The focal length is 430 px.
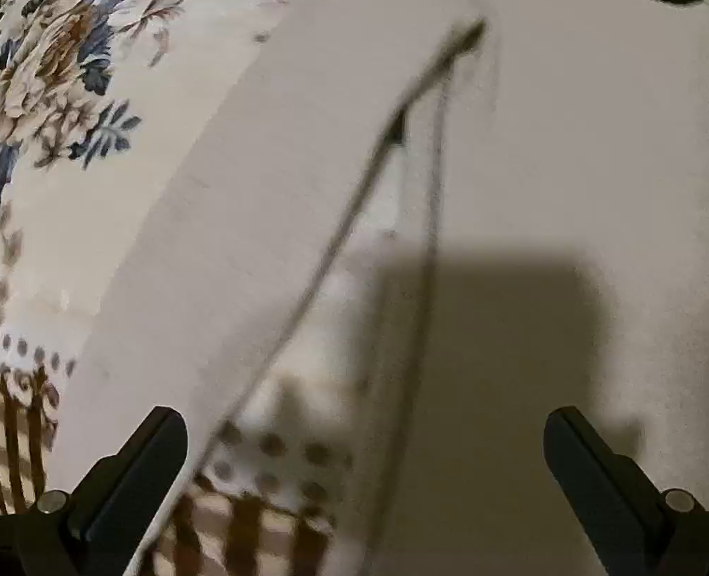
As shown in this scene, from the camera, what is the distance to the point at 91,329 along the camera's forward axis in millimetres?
211

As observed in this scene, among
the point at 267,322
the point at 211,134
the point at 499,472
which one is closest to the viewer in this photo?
the point at 499,472

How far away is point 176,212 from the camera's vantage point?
22.2 centimetres

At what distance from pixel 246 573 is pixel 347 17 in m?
0.325

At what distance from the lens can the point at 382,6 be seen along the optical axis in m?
0.241

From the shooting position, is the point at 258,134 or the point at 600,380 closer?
the point at 600,380

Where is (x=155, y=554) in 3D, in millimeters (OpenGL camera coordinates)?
(-106, -141, -179)

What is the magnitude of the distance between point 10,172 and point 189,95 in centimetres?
18.4

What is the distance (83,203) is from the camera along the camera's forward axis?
0.238 m

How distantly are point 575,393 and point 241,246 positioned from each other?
0.175 metres

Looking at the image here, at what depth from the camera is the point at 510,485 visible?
165 mm

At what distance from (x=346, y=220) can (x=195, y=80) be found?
0.492ft

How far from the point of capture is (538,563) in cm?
15.3

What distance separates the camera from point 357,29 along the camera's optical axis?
237mm

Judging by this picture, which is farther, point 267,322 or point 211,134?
point 211,134

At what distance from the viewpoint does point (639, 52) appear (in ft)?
0.697

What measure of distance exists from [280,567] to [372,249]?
0.520ft

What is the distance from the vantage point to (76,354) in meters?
0.212

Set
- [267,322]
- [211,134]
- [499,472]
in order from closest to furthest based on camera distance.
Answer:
[499,472] → [267,322] → [211,134]

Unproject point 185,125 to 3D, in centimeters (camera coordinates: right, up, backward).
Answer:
(-10.5, 9.9, -23.8)

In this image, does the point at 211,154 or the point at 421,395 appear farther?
the point at 211,154

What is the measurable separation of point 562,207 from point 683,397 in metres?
0.116

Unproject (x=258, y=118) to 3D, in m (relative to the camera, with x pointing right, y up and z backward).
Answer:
(-0.055, 0.096, -0.229)
